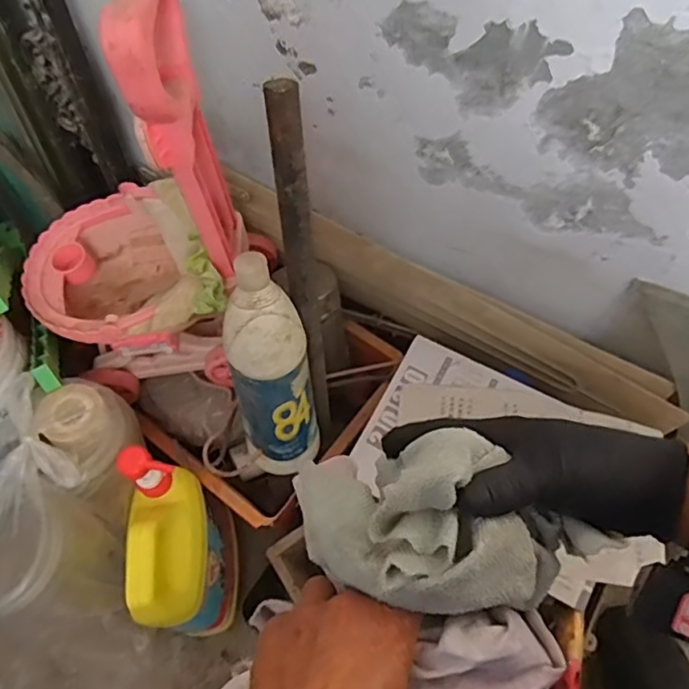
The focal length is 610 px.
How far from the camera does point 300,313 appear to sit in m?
0.55

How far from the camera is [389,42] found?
1.404 feet

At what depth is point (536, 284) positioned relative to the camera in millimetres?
570

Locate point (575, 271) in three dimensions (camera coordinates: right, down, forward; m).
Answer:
(0.199, -0.063, 0.530)

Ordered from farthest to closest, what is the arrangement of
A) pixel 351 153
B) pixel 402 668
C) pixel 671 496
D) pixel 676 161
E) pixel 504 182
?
1. pixel 351 153
2. pixel 504 182
3. pixel 676 161
4. pixel 671 496
5. pixel 402 668

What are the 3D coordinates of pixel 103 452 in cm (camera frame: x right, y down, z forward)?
(-21.3, 9.5, 54.2)

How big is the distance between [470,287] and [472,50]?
0.25m

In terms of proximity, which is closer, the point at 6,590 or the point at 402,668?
the point at 402,668

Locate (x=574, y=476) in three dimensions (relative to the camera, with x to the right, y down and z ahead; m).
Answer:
(0.115, 0.066, 0.308)

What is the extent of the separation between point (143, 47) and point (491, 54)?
218mm

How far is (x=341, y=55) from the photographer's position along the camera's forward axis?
17.99 inches

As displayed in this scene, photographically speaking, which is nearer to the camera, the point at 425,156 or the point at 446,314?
the point at 425,156

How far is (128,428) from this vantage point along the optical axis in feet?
1.88

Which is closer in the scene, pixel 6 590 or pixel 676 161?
pixel 676 161

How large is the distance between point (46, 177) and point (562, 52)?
1.787ft

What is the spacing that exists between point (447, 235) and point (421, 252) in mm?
40

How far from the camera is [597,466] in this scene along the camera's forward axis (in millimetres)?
309

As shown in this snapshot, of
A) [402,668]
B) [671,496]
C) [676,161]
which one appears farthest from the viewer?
[676,161]

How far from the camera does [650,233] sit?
0.46 meters

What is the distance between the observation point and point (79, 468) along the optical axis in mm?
522

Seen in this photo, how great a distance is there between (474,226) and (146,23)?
31.6 centimetres

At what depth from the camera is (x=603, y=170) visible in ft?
1.42

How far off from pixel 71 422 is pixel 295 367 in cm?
21.0
